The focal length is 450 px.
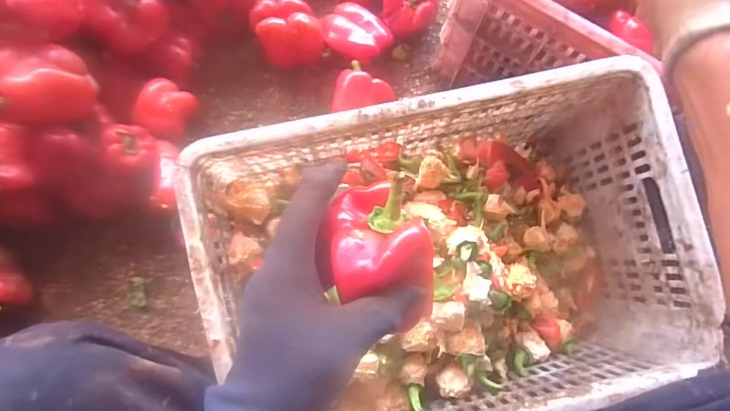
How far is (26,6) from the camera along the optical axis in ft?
1.872

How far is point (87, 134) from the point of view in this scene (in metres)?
0.669

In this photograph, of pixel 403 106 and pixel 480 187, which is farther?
pixel 480 187

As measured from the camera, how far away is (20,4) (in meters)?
0.567

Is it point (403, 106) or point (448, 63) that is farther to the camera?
point (448, 63)

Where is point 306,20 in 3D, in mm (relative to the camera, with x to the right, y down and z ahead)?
(-83, -267, 679)

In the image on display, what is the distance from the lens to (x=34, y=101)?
60.6 centimetres

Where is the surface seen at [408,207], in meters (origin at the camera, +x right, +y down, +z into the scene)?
(0.052, 0.003, 0.516)

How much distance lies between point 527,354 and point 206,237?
0.423 meters

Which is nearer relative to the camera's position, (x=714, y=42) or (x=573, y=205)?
(x=714, y=42)

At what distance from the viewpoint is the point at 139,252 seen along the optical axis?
29.24 inches

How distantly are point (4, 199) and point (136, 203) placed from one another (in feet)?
0.580

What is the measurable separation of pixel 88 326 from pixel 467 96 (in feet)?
1.307

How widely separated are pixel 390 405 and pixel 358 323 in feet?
0.989

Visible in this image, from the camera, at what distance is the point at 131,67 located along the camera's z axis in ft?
2.472

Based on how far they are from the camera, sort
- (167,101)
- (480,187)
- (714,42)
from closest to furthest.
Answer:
(714,42) → (480,187) → (167,101)

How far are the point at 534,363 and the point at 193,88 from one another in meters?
0.652

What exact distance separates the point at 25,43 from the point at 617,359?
32.38 inches

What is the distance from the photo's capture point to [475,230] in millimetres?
488

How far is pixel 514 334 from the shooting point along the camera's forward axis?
1.938 feet

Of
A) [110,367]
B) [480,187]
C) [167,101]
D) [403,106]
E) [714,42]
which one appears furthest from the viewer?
[167,101]

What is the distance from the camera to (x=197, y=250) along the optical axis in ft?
1.492

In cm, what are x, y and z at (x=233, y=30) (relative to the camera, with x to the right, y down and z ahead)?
(-20.2, -27.2, 73.5)
